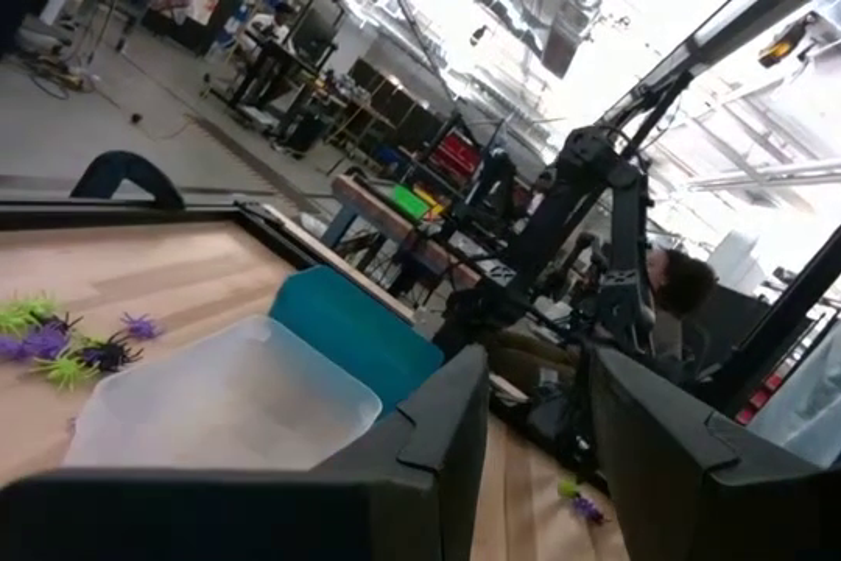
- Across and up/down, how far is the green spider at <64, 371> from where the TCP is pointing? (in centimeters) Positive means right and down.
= -28.6, 10.4
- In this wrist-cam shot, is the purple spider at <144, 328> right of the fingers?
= nope
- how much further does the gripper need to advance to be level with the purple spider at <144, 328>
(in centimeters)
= 27.1
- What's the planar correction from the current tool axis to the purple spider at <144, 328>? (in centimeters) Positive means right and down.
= -29.8, 11.6
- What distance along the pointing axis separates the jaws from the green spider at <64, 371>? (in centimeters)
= 18.1
